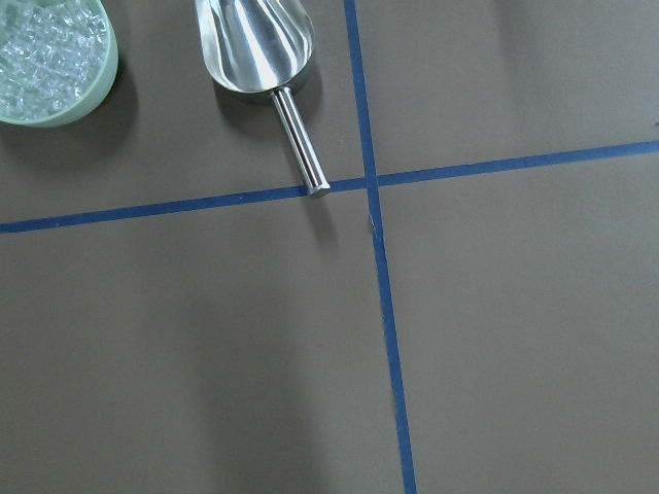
Distance from the spot at pixel (325, 20) to the spot at pixel (593, 430)?
1: 157 centimeters 2: 82 centimeters 3: 43 centimeters 4: 22 centimeters
Answer: 3
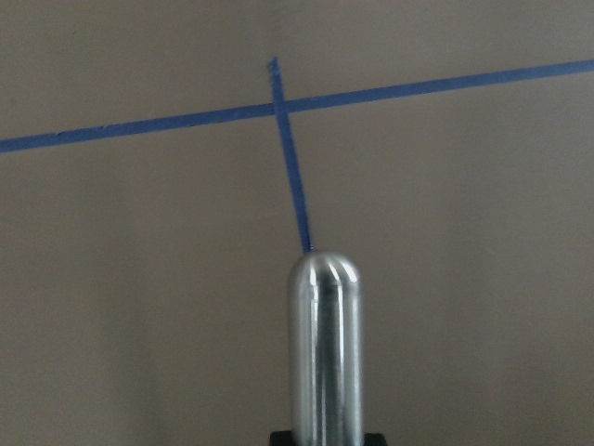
Distance from the spot at pixel (20, 400) to the spot at pixel (247, 91)?
1: 29 centimeters 2: 14 centimeters 3: 57 centimeters
Answer: 1
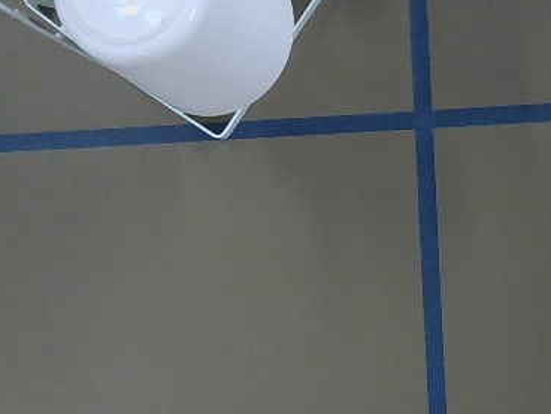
Distance from the spot at pixel (170, 138) to the spot at pixel (366, 334)?
1: 16 centimeters 2: 7 centimeters
Answer: 1
